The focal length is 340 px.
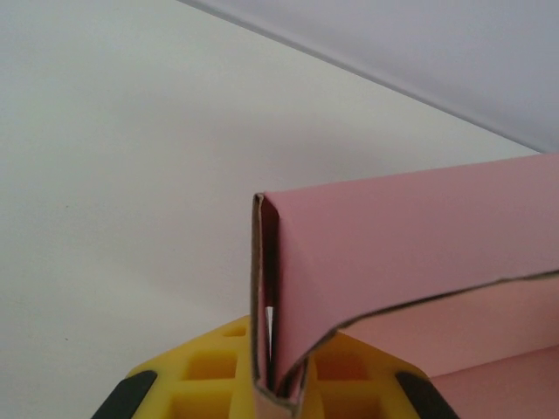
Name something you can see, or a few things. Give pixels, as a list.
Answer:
- doubled pink wall (410, 236)

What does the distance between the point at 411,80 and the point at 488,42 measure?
102 millimetres

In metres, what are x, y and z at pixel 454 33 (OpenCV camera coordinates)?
(0.233, -0.230, 0.444)

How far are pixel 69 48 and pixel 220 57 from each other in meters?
0.147

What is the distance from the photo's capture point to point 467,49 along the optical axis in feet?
1.502

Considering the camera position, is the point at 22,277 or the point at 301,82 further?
the point at 301,82

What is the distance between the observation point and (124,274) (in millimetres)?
247

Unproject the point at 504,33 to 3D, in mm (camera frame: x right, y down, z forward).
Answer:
(290, -224, 431)

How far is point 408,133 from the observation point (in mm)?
431

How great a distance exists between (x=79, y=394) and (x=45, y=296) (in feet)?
0.219

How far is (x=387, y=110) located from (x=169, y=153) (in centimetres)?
28.4

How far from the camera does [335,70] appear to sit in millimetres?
439

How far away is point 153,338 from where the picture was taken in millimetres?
234

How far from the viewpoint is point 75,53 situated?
0.316 meters

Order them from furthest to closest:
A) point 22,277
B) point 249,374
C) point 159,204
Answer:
1. point 159,204
2. point 22,277
3. point 249,374

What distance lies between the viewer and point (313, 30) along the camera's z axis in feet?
1.526

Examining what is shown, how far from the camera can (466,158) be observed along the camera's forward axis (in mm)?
450

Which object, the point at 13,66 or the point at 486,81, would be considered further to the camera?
the point at 486,81
